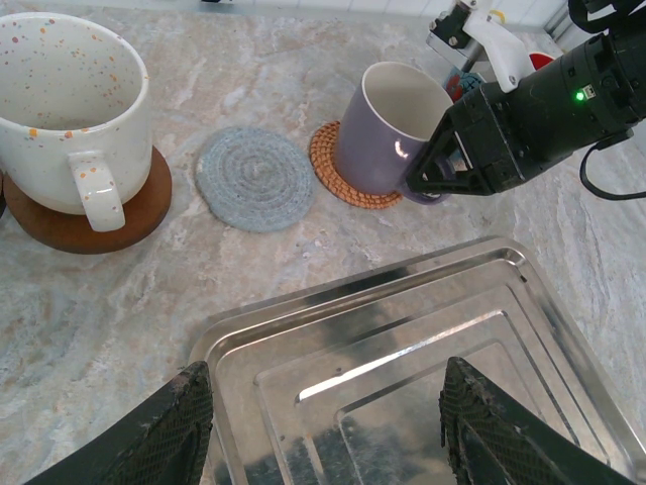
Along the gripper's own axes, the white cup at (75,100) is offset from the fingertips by eighteen centimetres left, four centimetres up and twenty-two centimetres forward.
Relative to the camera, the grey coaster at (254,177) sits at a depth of thirty-four centimetres.
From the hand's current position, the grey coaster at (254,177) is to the left.
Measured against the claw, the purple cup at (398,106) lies right.
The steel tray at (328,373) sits twenty-one centimetres from the gripper's fingertips.
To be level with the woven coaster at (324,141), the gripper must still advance thirty-two centimetres.
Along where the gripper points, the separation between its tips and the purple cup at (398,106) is thirty-one centimetres.
